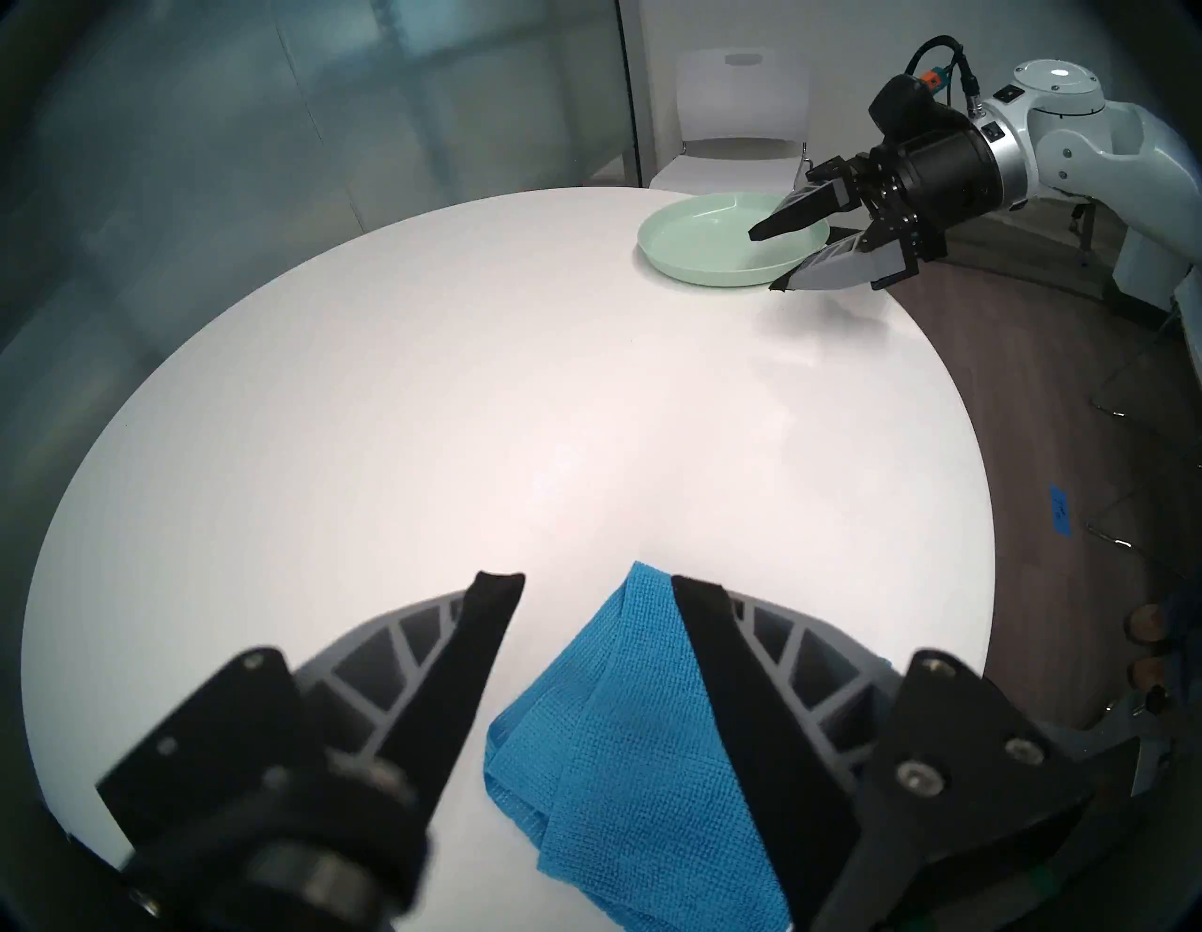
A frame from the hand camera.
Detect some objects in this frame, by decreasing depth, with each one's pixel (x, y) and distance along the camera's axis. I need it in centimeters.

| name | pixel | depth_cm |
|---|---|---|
| white plastic chair | [755, 93] | 135.5 |
| light green plate | [703, 240] | 45.9 |
| blue cloth | [614, 763] | 16.4 |

